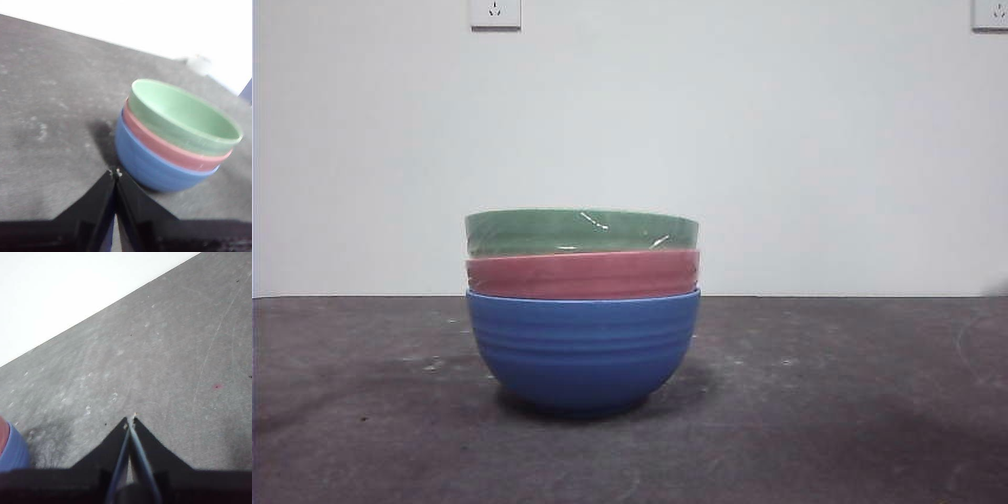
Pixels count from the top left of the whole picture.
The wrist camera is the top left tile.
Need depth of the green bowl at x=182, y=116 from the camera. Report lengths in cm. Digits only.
38.3
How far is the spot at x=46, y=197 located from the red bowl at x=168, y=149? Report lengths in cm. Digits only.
13.7
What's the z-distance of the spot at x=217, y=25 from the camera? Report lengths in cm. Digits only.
106.7
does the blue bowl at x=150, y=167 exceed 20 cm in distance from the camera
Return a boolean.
true
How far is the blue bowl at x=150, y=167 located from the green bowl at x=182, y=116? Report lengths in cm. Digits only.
13.6
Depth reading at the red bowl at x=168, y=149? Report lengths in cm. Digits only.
25.3
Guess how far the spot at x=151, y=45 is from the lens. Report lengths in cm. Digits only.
96.1
